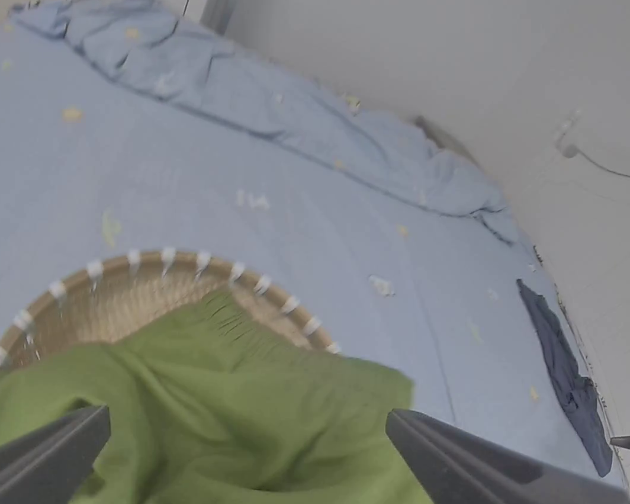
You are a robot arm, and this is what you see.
Of the spot at [311, 262] and the spot at [108, 289], is the latter farther from the camera?
(A) Yes
(B) No
(B) No
Find the distance between the spot at [231, 234] and the camera.
(A) 7.8 cm
(B) 78.2 cm
(C) 16.8 cm
(D) 36.3 cm
(D) 36.3 cm
The spot at [157, 29] from the spot at [231, 234], distance?
(A) 54.1 cm
(B) 109.3 cm
(A) 54.1 cm
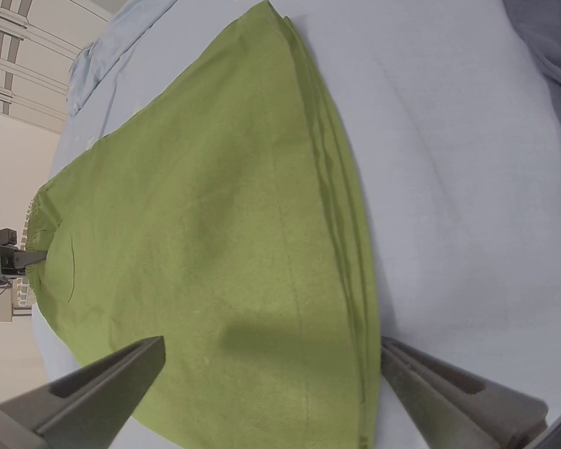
Of the spot at [110, 257] and the spot at [444, 75], is the latter farther from the camera?
(A) Yes
(B) No
(B) No
Find the distance between the spot at [141, 75] and the camera.
(A) 26.7 cm
(B) 13.8 cm
(A) 26.7 cm
The spot at [243, 225] from the spot at [403, 182], distance?
(A) 5.0 cm
(B) 7.4 cm
(B) 7.4 cm
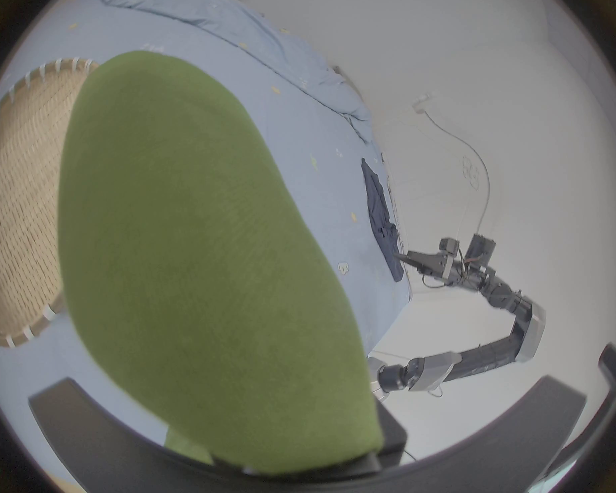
Of the spot at [346, 177] and the spot at [419, 289], is the latter farther from the camera?
(A) No
(B) Yes
(B) Yes
Find the distance between the spot at [298, 123] and the camera.
(A) 42.4 cm
(B) 21.9 cm
(C) 82.0 cm
(D) 11.3 cm
(A) 42.4 cm
The spot at [439, 120] from the spot at [419, 289], distance?
(A) 399.7 cm
(B) 216.4 cm
(C) 117.1 cm
(C) 117.1 cm
